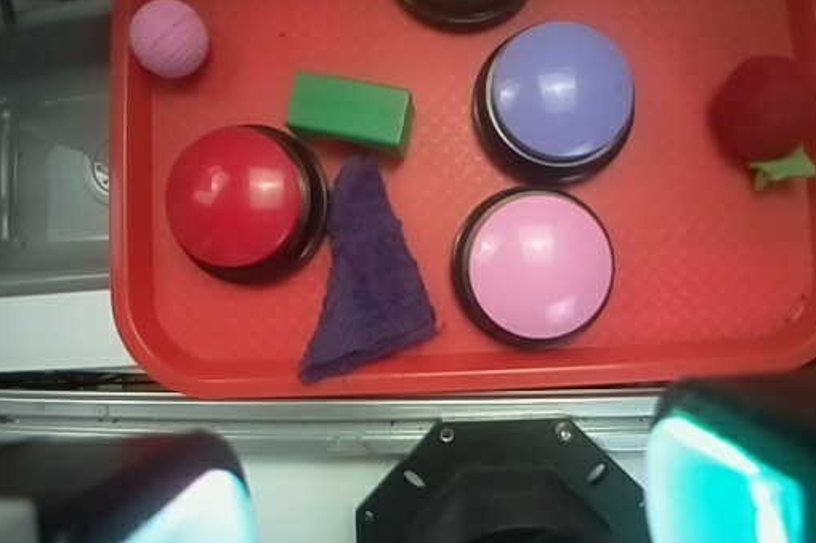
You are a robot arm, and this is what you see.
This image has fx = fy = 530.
If the image were flipped only top to bottom, which side of the blue button seen at 557,96 would the green block seen at 350,112 be on, right or left?
=> Left.
For someone behind the camera facing the same way, is the red tray seen at 674,348 on their right-hand side?
=> Yes.
To reach the blue button seen at 557,96 from the image centre, should the gripper move towards or away from the image's right edge?
=> Towards.
If you spun the picture half a turn, which of the red button seen at 244,201 or the blue button seen at 557,96 would sit higher in the frame?
=> The red button.
